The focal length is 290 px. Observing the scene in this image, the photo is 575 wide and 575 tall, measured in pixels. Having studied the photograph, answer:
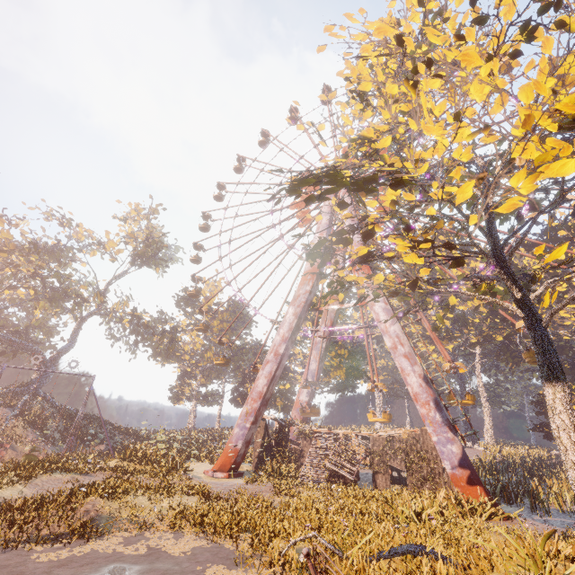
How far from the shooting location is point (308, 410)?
2427 cm

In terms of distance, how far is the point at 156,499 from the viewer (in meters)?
11.8

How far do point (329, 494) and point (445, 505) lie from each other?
215 inches

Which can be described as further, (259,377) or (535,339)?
(259,377)

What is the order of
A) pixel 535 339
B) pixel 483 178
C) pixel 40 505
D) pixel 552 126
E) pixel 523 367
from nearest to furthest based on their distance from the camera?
1. pixel 483 178
2. pixel 552 126
3. pixel 535 339
4. pixel 40 505
5. pixel 523 367

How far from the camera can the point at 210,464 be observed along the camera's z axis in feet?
76.1

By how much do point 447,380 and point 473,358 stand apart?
1994 cm

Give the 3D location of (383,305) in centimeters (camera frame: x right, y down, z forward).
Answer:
(676, 130, 2030)

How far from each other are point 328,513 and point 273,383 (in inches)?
433

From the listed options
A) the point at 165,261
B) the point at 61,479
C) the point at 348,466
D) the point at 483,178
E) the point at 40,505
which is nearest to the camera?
the point at 483,178

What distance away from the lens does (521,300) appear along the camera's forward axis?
8492 mm

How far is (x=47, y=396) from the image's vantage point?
109 ft

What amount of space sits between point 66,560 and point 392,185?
12662mm

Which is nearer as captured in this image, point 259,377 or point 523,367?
point 259,377

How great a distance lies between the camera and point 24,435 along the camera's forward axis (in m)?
25.3

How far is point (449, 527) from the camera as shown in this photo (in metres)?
9.59

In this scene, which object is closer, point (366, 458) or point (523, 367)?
point (366, 458)

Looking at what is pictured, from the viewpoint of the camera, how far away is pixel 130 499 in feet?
36.4

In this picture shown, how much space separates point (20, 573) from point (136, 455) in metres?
14.4

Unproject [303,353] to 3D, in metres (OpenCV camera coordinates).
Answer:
(1.89, 7.92, 34.47)

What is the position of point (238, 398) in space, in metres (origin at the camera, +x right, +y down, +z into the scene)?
(-9.45, 21.42, 55.50)

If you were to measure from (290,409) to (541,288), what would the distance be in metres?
42.5

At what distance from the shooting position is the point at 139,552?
27.0 ft
